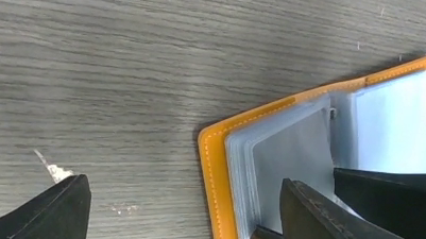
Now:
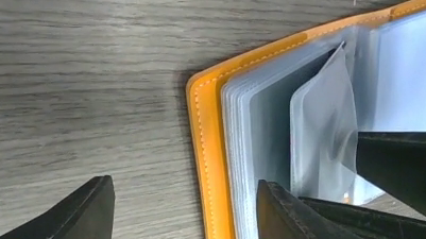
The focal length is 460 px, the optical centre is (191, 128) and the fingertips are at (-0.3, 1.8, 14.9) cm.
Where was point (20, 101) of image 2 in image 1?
[104, 94]
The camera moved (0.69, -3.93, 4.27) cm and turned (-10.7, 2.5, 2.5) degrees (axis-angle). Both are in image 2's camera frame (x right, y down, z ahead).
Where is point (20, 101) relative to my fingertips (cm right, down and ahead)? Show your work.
In image 1: (104, 94)
Lens distortion: small
Corrected for the turn = (104, 94) rotated by (10.7, -2.5, -2.5) degrees = (76, 9)
Disparity in y = 9 - 101 = -92 px
Pixels from centre = 9 - 128 = -119 px
Depth = (focal length × move down - pixels from centre × move ahead) / disparity = (460 × (-3.93) - (-119) × 4.27) / (-92) = (-1807.8 - (-508.13)) / (-92) = -1299.67 / (-92) = 14.1 cm
Right of the camera = (x - centre x) × depth / focal length = (20 - 191) × 14.1 / 460 = -5.2 cm
Down from the camera = (y - centre y) × depth / focal length = (101 - 128) × 14.1 / 460 = -0.8 cm
From the fingertips = (right, down, depth) - fingertips = (-5.2, -0.8, 14.1) - (-0.3, 1.8, 14.9) = (-4.9, -2.6, -0.8) cm
Between the fingers? no
